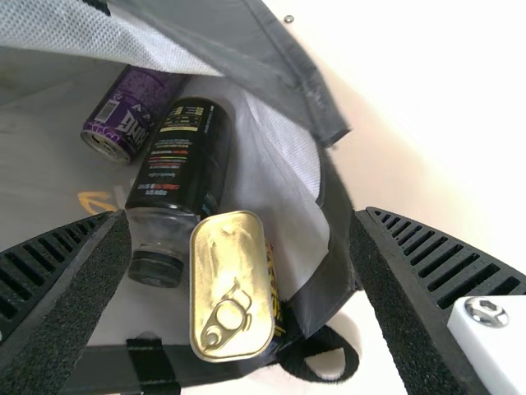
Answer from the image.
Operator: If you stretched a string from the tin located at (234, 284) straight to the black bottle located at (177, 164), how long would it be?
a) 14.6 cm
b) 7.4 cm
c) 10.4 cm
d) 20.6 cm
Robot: c)
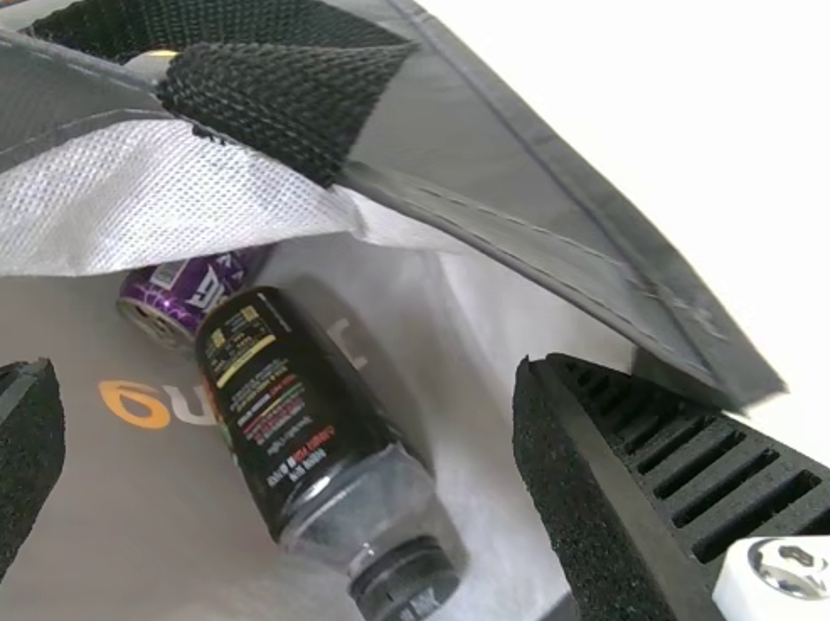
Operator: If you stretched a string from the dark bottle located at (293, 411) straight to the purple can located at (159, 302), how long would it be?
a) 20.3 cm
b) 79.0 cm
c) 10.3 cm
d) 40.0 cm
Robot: c)
